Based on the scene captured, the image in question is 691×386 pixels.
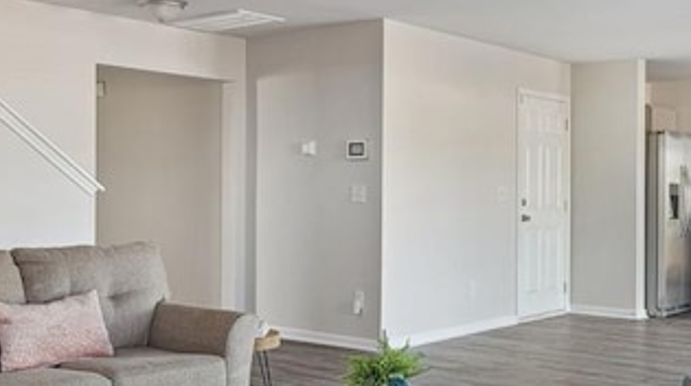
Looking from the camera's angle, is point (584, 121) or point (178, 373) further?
point (584, 121)

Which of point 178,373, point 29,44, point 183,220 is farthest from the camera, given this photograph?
point 183,220

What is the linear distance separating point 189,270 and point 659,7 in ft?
14.0

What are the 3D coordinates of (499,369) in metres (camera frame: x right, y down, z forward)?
(0.98, 1.12, 5.50)

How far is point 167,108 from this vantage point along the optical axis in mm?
7660

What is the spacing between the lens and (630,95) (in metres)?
7.70

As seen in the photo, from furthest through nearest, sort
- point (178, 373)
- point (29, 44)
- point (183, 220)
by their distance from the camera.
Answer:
point (183, 220)
point (29, 44)
point (178, 373)

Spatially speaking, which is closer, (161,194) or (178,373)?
(178,373)

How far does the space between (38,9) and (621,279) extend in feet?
17.1

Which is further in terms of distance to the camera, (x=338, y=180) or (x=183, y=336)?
(x=338, y=180)

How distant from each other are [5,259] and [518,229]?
459 cm

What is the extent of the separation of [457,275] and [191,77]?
2607 millimetres

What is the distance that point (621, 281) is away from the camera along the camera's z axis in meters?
7.77

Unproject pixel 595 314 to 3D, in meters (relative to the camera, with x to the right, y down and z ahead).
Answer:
(2.29, 1.12, 7.86)

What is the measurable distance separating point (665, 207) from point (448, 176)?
2.59 meters

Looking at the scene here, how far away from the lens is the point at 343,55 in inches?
254

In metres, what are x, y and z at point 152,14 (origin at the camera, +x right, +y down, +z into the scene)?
(-1.29, -1.21, 6.13)

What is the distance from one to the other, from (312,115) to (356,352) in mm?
1799

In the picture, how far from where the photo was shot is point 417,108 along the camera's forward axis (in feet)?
21.2

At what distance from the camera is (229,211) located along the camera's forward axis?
7.19m

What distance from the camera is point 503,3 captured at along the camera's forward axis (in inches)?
216

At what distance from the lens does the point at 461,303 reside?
687 cm

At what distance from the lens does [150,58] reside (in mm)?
6628
